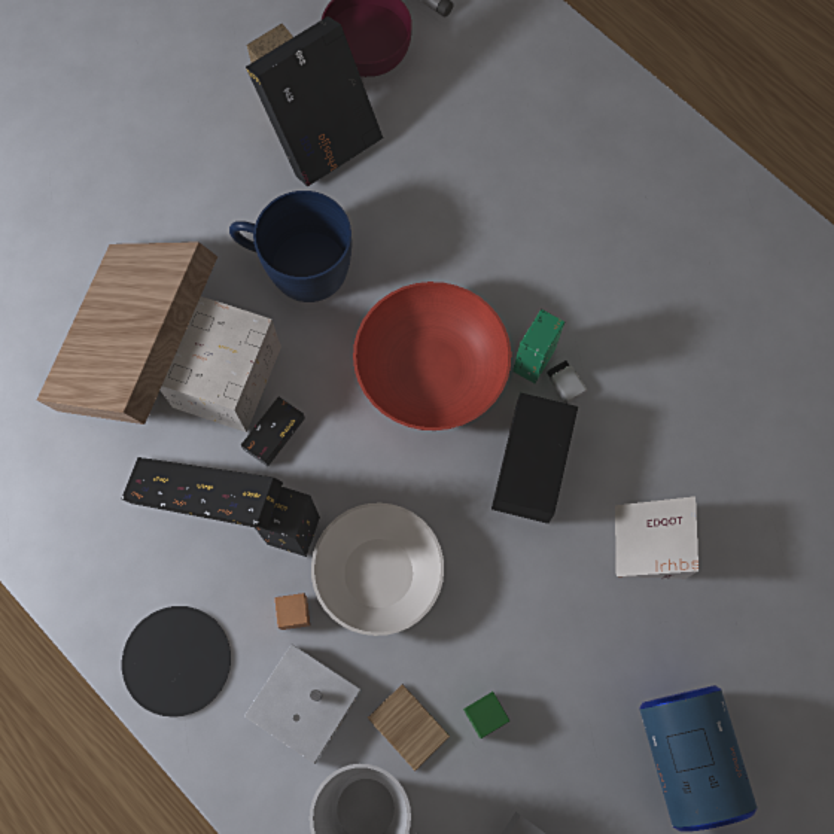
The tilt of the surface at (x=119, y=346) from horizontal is 35°.
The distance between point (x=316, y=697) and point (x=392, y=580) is 13.3 cm.
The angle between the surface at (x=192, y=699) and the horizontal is 0°.
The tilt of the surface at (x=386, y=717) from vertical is 90°.
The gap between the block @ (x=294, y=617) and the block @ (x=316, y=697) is 1.6 cm.
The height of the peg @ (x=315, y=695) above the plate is 1.6 cm.
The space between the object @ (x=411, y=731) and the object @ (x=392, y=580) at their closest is 5.1 cm.
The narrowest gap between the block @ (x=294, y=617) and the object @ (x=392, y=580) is 1.2 cm.
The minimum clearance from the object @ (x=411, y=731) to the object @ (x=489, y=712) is 2.2 cm.
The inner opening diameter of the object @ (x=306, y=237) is 9.1 cm.
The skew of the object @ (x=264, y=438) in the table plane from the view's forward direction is 35°.
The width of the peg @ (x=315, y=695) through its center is 1.0 cm.
